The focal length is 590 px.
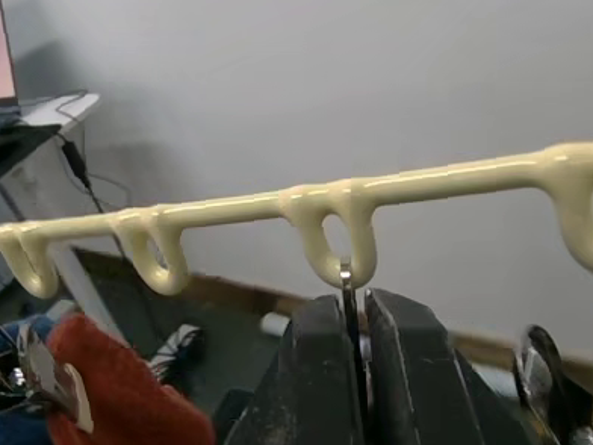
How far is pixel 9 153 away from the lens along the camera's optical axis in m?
0.955

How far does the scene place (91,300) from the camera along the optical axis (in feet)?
3.851

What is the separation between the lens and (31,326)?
0.172m

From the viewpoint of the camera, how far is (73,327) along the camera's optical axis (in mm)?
173

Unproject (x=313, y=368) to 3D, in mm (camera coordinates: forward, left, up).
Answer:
(73, -2, -18)

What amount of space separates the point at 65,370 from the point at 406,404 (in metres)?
0.124

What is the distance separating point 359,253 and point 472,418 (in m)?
0.044

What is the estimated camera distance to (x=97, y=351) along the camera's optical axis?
0.570 feet

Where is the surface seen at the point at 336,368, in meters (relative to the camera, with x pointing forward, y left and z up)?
(0.073, -0.005, -0.018)

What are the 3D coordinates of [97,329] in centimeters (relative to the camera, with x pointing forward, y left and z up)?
(18.0, 6.1, -3.3)

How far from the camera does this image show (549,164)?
0.080 m

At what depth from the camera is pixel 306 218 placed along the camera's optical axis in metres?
0.101

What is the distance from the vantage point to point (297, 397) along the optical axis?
6.8 centimetres

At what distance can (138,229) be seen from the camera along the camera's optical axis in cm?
9.6

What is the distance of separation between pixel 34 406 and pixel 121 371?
0.029 meters

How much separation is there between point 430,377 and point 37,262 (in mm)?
83
